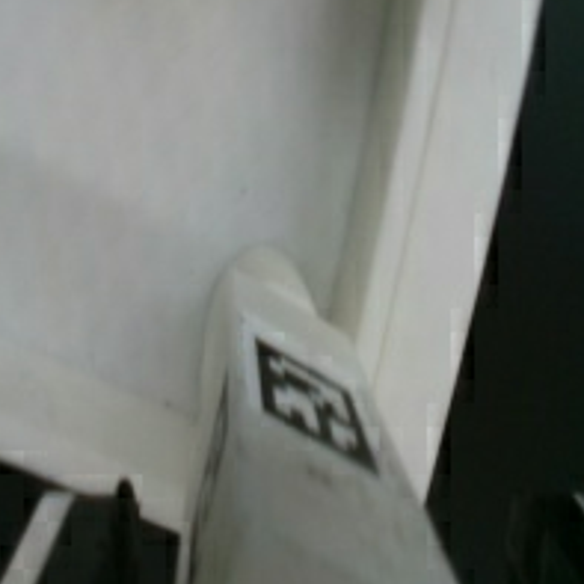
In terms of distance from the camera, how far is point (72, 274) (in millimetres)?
133

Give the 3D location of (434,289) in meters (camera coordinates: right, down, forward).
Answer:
(0.036, 0.000, 0.118)

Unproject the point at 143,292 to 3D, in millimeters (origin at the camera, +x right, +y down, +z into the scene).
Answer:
(-43, 0, 137)

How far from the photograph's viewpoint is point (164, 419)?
0.139m

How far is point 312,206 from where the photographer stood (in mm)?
140

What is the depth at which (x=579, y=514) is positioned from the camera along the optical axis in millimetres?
77

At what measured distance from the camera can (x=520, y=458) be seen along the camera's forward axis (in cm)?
16.4

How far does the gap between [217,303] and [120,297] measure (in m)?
0.030

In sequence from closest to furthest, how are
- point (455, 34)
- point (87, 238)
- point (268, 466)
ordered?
point (268, 466) < point (455, 34) < point (87, 238)

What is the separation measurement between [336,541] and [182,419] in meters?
0.091

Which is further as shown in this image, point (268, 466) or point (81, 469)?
point (81, 469)

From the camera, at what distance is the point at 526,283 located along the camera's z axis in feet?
0.505

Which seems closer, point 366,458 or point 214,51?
point 366,458

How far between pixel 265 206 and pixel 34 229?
0.064 metres

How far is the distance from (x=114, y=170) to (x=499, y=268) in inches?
4.70

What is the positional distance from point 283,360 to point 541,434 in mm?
117

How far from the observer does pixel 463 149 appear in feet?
0.374

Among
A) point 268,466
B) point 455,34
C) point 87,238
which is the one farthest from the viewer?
point 87,238

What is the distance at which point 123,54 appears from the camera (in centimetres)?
12.7

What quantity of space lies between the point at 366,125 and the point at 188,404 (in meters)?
0.072

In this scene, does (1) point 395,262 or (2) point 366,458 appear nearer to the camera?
(2) point 366,458

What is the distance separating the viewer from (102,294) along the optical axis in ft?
0.444

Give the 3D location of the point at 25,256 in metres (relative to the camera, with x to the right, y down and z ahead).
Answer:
(-0.075, -0.006, 0.131)
